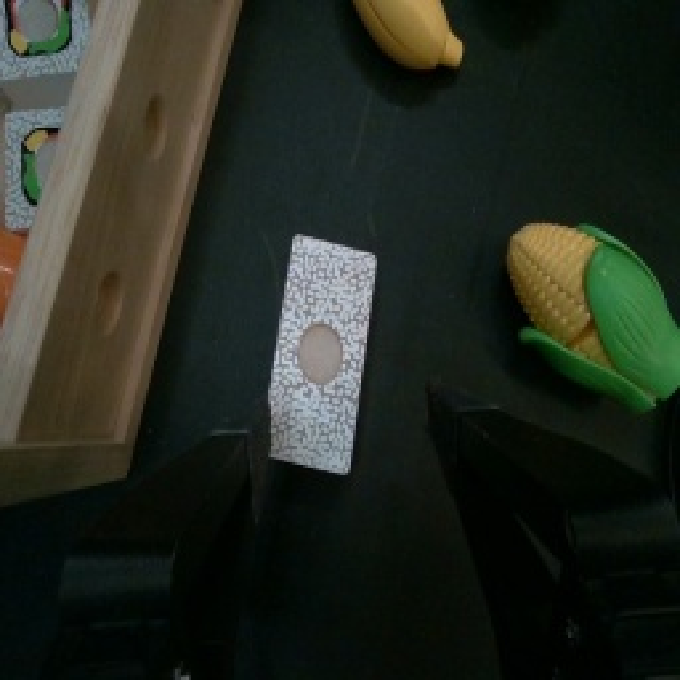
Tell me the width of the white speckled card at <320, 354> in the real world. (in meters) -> 0.036 meters
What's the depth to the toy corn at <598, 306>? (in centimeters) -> 16.5 centimeters
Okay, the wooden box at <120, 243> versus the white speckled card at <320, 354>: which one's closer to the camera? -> the wooden box
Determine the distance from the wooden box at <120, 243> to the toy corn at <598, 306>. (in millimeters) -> 184 millimeters
